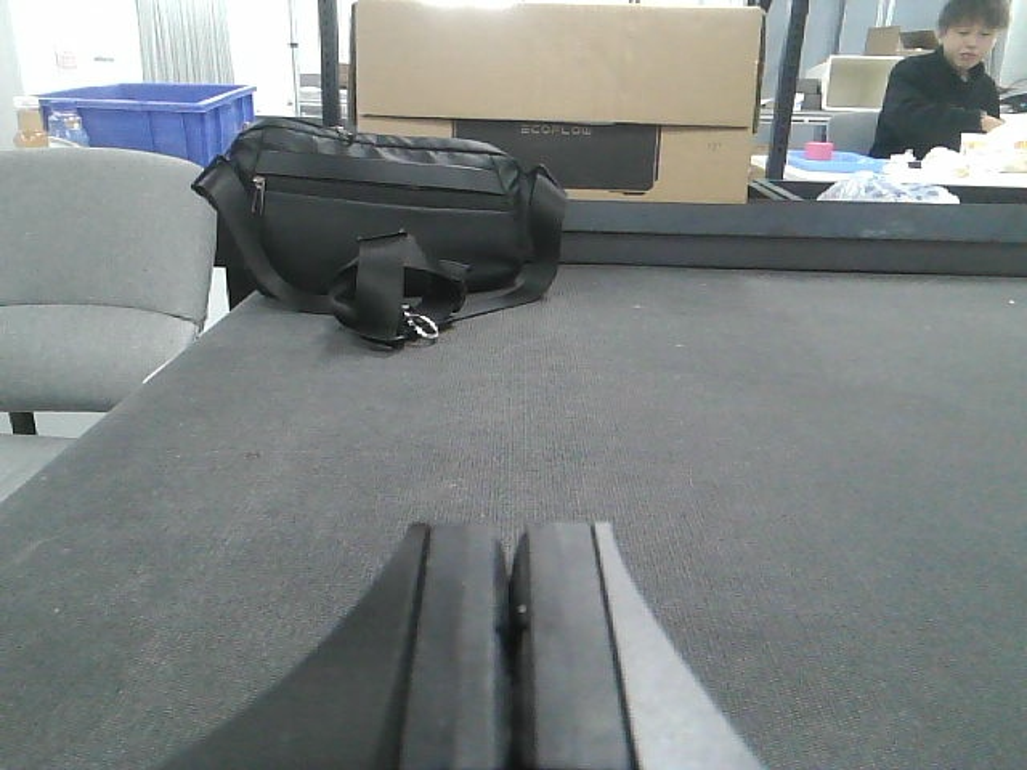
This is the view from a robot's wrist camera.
- Do you know how wide the black bag at pixel x=385, y=209 is?
- Looks like 32.5 cm.
- Say which is more distant from the camera: the blue bin at pixel x=148, y=116 or the black bag at pixel x=385, y=209.
- The blue bin is more distant.
- Camera distance of the grey chair at pixel x=89, y=273?
- Estimated at 114.8 cm.
